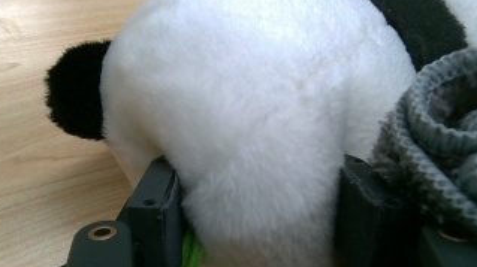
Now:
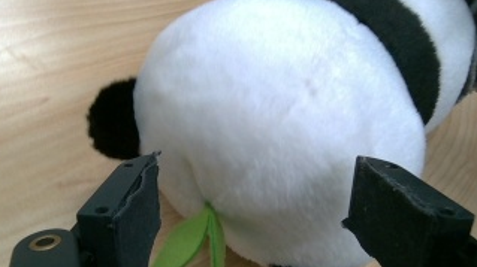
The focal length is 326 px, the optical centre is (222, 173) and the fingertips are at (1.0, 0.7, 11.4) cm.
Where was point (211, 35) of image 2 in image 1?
[196, 1]
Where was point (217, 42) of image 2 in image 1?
[200, 11]
